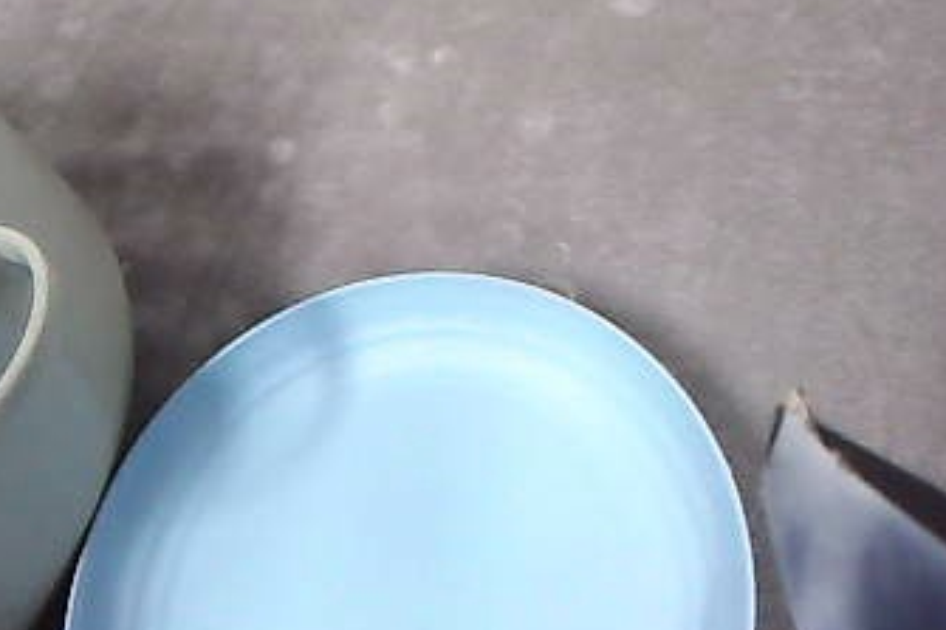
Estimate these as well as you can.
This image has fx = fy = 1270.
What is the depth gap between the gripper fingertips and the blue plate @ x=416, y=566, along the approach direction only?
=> Approximately 20.0 centimeters.
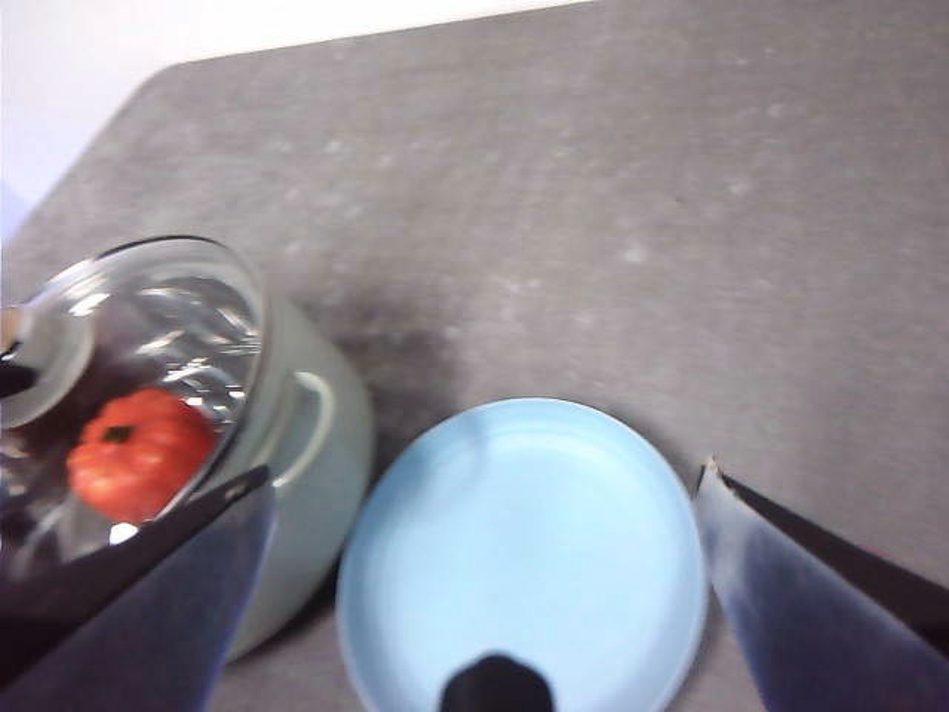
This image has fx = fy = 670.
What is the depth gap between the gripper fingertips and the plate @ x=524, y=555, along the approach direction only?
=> Approximately 19.7 centimeters.
